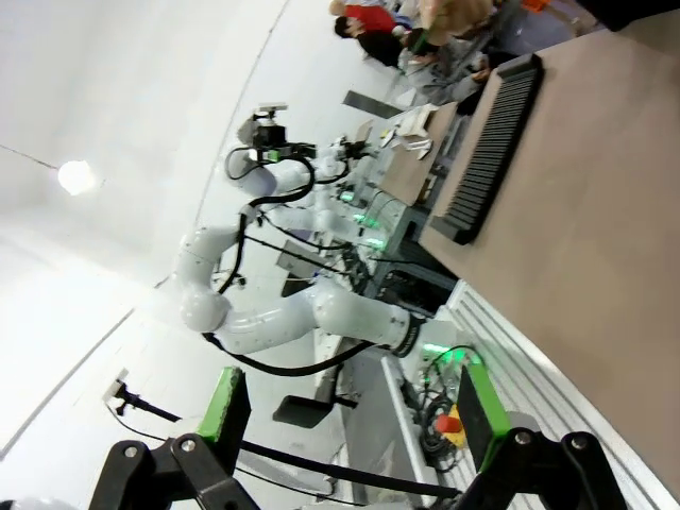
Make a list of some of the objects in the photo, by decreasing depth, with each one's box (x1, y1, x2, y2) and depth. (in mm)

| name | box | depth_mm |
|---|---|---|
| ceiling light | [57, 160, 98, 196] | 2866 |
| black slotted rack | [431, 54, 544, 244] | 828 |
| red emergency stop button | [435, 414, 463, 434] | 720 |

